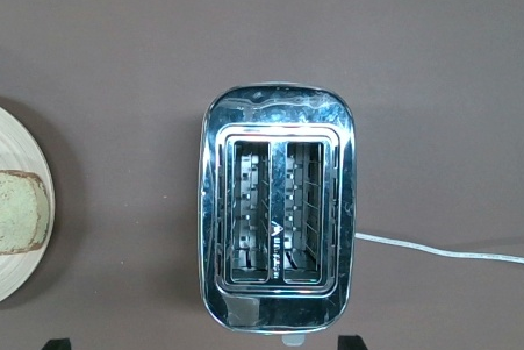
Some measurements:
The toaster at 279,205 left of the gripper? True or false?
False.
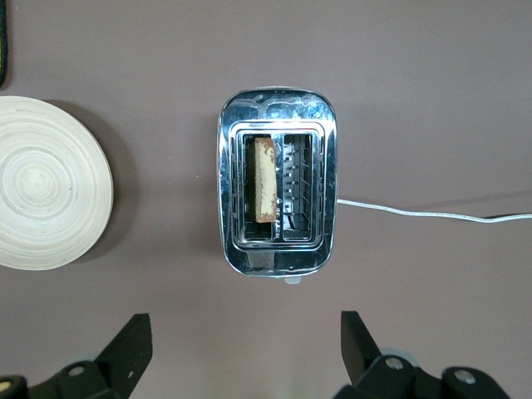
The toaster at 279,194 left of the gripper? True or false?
False.
